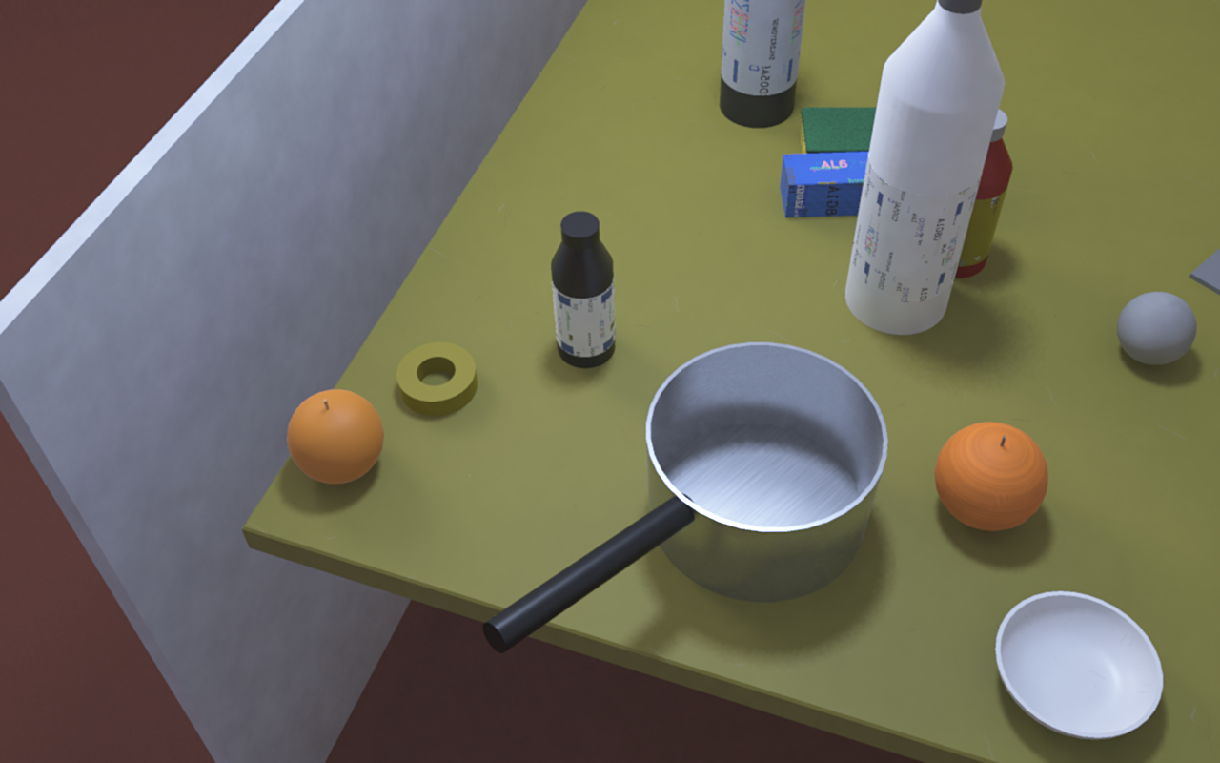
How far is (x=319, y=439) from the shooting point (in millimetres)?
939

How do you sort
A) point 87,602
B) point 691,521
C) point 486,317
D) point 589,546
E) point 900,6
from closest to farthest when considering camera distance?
point 691,521 → point 589,546 → point 486,317 → point 900,6 → point 87,602

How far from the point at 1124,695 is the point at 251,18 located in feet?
8.065

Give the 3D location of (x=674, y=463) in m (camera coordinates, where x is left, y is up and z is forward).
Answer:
(-0.050, -0.065, 0.988)

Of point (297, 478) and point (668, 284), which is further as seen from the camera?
point (668, 284)

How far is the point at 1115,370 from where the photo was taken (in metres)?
1.046

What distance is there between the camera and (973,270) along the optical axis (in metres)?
1.116

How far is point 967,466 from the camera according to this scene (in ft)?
2.966

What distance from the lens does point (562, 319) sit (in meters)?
1.023

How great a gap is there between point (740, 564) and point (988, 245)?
1.355ft

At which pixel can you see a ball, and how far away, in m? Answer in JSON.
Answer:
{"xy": [1156, 328], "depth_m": 1.008}

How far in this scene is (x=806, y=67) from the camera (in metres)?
1.328

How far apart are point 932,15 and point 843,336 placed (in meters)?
0.289

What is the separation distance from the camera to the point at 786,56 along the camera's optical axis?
1206 millimetres

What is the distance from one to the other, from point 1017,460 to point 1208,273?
35.2cm

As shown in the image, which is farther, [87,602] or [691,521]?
[87,602]

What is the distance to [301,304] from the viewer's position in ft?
4.227

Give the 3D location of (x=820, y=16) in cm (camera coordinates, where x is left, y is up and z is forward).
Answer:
(-23.1, 40.1, 138.8)
